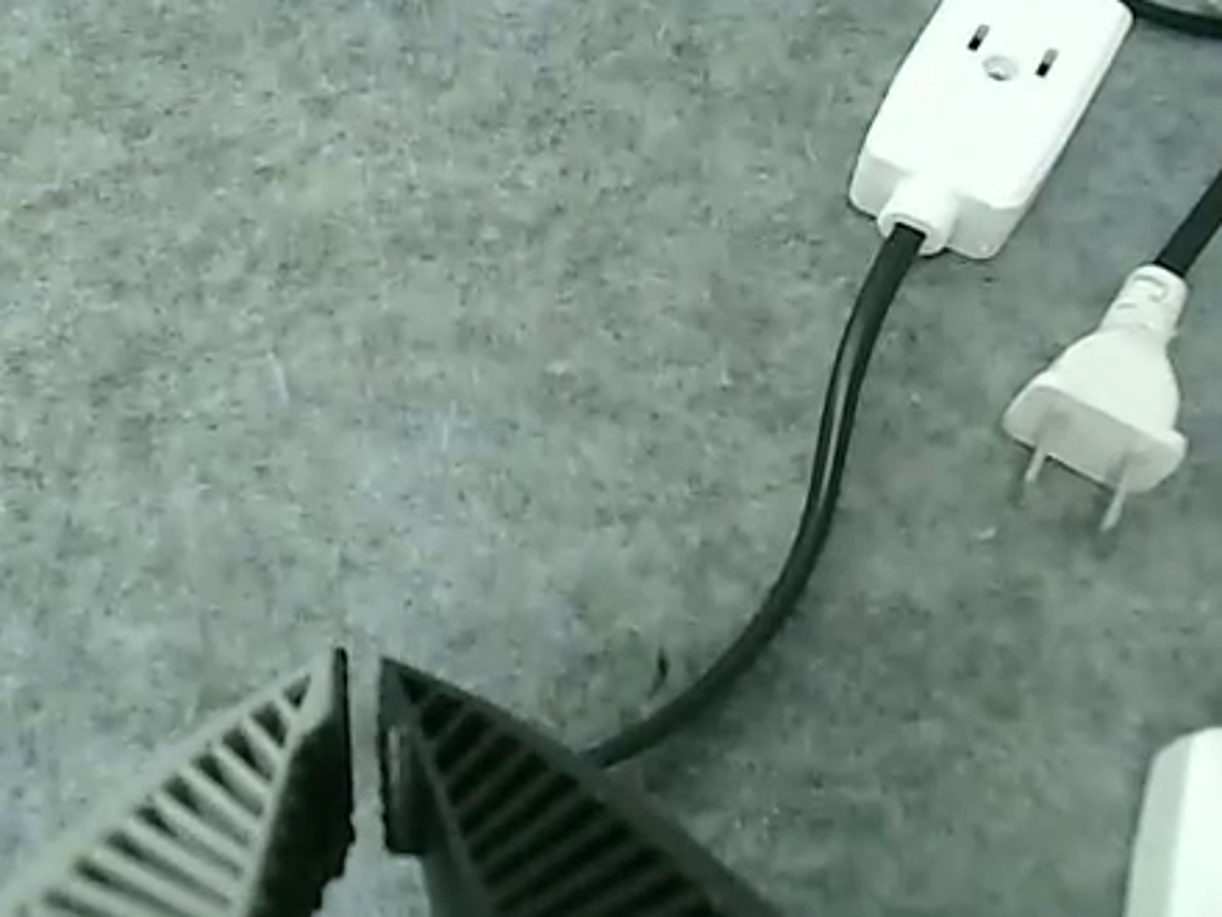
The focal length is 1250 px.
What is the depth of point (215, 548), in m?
0.200
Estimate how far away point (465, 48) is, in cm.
24.5
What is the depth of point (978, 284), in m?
0.215
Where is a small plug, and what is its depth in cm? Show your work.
Position in the image: (1095, 415)
Endpoints: (1068, 349), (1183, 457)
Apparent size = √((1183 − 1068)² + (457 − 349)²) = 158 px
Real size ≈ 2.3 cm
Distance = focal length × real size ÷ apparent size = 1250 × 2.3 ÷ 158 = 18.2 cm
